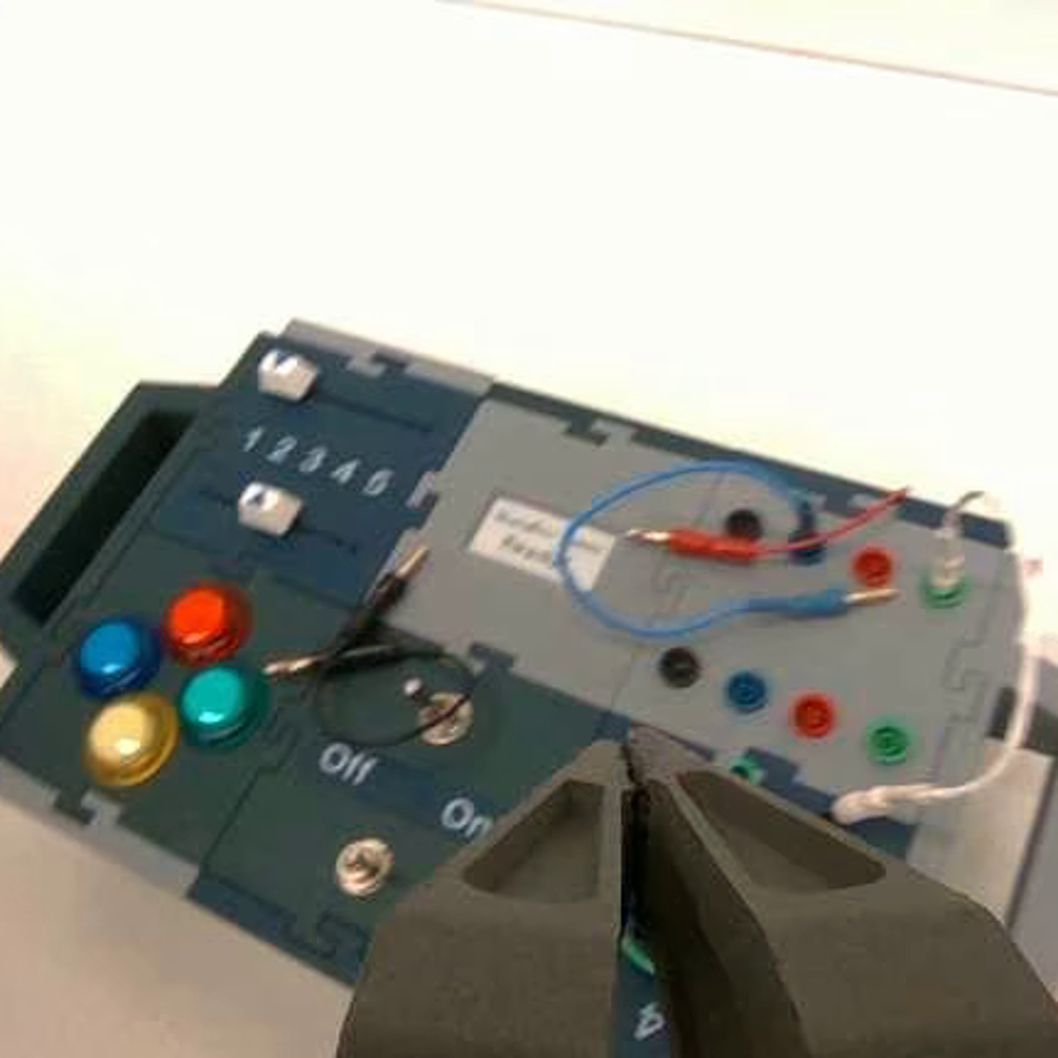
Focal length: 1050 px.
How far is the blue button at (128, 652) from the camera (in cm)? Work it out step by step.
True span ≈ 2.8 cm
Opposite edges: (77, 669), (156, 643)
Span in the image = √((156 - 77)² + (669 - 643)²) = 83 px
Depth = focal length × true span / span in the image = 1050 × 2.8 / 83 = 35.4 cm
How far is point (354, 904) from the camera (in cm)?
31.9
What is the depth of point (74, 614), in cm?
38.5
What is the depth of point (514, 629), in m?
0.35
